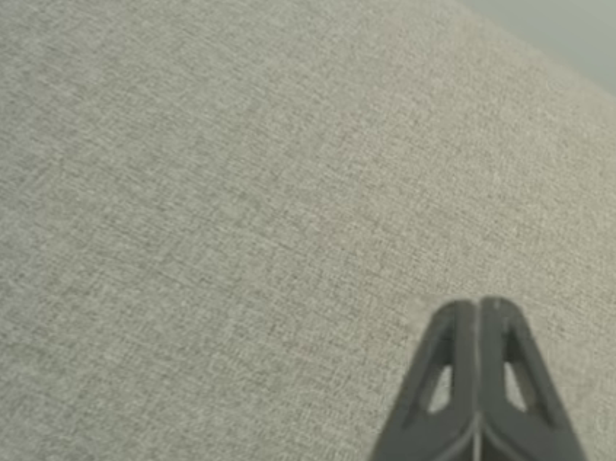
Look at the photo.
> what depth is pixel x=203, y=274 at
203 millimetres
> Checking: how far is pixel x=557, y=202 from my camera right now?
286 millimetres
> From the camera, how far is pixel x=605, y=243?
276 millimetres
> How far back from pixel x=117, y=210 is pixel x=587, y=5 along the optical axis?
483 millimetres
> camera to pixel x=377, y=390 distance pls
193 millimetres
> Is pixel x=487, y=70 less than 750 millimetres from the camera? (Y/N)
Y
